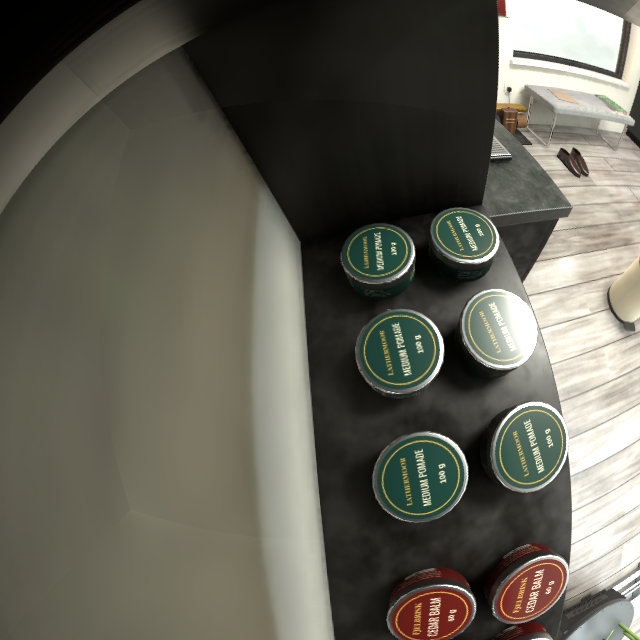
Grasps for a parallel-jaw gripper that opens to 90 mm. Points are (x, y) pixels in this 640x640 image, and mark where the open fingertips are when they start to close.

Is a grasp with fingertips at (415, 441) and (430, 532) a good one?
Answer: No

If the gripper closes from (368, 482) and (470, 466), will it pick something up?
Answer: Yes

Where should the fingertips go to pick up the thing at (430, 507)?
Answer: [[369, 491], [468, 451]]

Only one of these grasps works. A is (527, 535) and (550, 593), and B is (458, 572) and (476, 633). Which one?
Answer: A

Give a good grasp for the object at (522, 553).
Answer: [[480, 607], [559, 544]]

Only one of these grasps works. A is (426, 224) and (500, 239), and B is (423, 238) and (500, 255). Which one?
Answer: B

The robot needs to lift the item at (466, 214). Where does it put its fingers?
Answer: [[421, 240], [500, 262]]

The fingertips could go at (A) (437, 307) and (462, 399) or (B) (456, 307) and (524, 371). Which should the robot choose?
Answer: B

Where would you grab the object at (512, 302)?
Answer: [[455, 307], [525, 370]]

